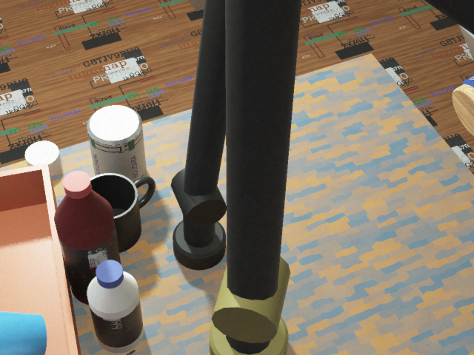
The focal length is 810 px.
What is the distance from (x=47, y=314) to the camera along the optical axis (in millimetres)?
1018

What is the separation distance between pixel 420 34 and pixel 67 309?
169.0 centimetres

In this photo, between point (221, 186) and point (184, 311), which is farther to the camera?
point (221, 186)

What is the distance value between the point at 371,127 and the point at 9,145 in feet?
3.646

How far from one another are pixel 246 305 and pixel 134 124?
343 millimetres

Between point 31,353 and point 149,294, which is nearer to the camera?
point 31,353

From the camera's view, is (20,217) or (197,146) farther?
(20,217)

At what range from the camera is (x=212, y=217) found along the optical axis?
0.994m

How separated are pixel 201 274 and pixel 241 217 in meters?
0.330

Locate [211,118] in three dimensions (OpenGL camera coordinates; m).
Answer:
(-0.028, 0.064, -0.874)

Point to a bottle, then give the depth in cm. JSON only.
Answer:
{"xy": [84, 232], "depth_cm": 91.7}

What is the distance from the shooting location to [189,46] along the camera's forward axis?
2294 millimetres

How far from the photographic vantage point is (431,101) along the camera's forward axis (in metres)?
2.175

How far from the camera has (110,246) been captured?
960 millimetres

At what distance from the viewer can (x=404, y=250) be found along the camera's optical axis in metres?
1.099

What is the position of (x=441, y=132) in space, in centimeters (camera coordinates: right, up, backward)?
(53.2, 11.9, -210.4)

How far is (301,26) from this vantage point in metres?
2.362

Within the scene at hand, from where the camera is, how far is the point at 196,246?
1.050m
